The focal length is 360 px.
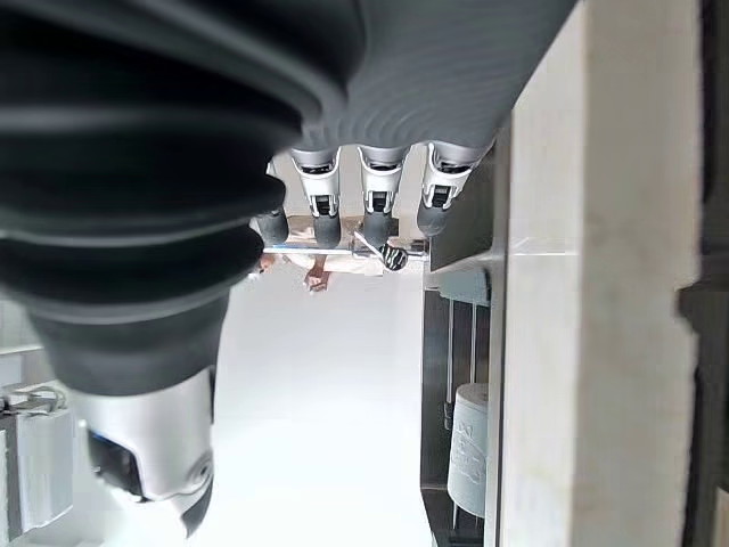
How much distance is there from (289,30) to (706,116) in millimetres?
184

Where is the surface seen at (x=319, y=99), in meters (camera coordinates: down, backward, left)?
(-0.036, -0.067, 0.005)

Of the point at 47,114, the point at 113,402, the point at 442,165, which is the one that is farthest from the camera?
the point at 442,165

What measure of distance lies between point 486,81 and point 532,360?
135 millimetres

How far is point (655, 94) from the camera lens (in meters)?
0.142

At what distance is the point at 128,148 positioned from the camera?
0.152ft

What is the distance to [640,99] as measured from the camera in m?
0.141

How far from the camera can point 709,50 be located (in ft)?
0.455

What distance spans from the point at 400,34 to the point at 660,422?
0.184 m

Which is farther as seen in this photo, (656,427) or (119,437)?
(656,427)

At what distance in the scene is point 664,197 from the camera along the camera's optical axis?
0.481ft

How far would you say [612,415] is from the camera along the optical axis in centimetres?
15.1

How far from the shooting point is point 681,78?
0.142 m

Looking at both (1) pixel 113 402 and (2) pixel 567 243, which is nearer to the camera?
(1) pixel 113 402

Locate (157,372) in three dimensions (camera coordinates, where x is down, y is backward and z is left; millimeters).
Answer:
(13, -61, 32)

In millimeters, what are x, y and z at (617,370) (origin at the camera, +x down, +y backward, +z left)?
(33, -150, -114)

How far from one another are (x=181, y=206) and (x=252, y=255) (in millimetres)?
20

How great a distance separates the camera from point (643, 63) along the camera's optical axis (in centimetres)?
13.9

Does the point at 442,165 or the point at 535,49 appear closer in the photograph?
the point at 535,49

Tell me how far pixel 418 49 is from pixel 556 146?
0.376 feet

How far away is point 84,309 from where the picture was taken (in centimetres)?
5.0

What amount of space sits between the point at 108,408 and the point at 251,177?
47 millimetres

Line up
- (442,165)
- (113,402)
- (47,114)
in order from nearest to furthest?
(47,114), (113,402), (442,165)
